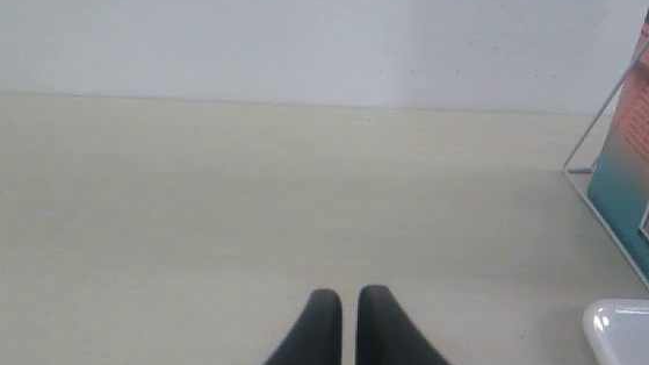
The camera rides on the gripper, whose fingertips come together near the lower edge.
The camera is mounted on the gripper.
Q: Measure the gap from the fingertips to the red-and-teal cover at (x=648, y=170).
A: 39.9 cm
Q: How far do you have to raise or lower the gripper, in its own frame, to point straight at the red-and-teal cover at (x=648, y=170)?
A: 6.1 cm down
